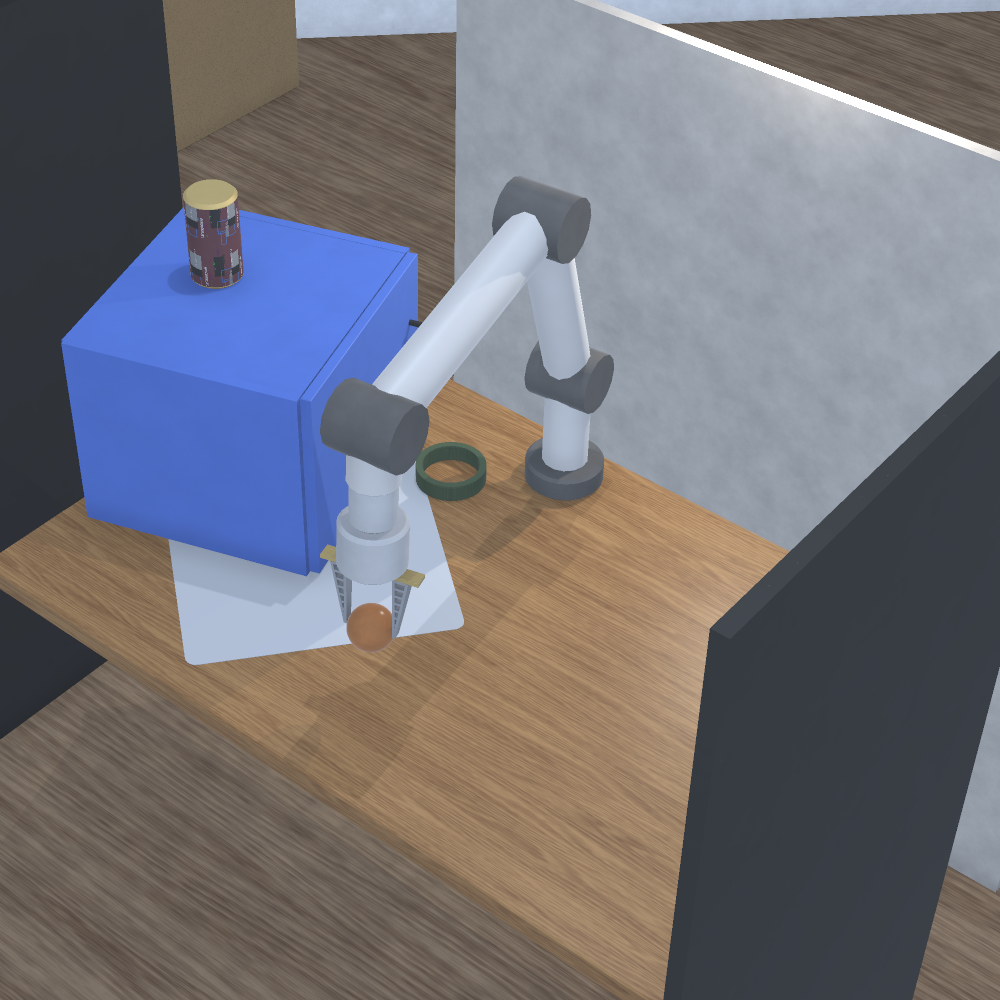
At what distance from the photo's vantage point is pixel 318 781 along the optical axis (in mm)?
2216

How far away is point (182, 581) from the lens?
2.458 metres

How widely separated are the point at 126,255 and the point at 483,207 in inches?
21.12

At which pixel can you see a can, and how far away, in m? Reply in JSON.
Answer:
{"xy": [213, 233], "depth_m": 2.404}

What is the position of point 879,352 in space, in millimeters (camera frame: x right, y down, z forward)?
(501, -195, 2617)

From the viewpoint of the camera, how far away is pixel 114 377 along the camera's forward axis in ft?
7.781

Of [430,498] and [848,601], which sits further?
[430,498]

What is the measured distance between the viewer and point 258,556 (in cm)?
247.8

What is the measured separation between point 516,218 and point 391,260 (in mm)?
318

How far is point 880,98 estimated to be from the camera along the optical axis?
486.4cm

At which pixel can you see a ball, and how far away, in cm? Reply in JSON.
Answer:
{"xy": [370, 627], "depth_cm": 224.0}

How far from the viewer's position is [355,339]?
7.834 feet

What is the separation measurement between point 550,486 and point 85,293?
31.80 inches

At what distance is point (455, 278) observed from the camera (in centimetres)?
308.4

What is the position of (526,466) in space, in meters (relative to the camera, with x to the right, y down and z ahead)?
(0.035, -0.044, 2.600)

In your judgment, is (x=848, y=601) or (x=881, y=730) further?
(x=881, y=730)

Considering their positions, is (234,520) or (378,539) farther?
(234,520)

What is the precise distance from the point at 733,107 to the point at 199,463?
0.827 m

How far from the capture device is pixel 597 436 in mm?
3061
